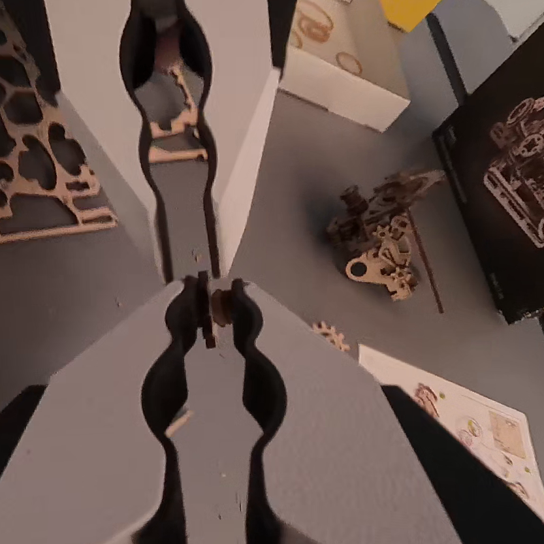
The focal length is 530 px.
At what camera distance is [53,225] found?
250 millimetres

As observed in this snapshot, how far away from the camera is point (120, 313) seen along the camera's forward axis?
0.245m

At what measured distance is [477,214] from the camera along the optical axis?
457mm

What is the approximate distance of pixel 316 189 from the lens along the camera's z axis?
38.1cm

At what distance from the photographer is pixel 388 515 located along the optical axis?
70 mm

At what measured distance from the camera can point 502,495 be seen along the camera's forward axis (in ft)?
0.246

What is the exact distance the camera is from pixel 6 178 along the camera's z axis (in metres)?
0.247
